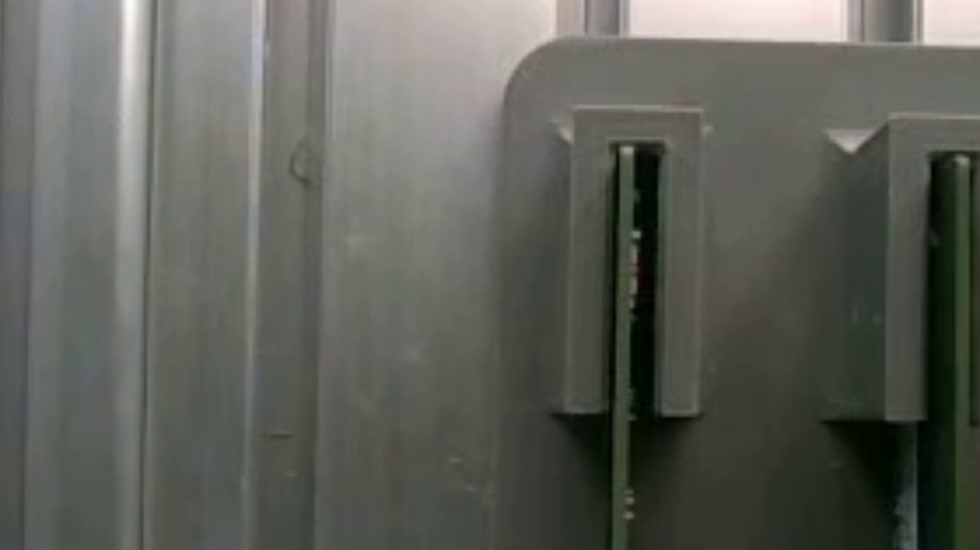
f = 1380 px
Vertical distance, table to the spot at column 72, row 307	0 millimeters
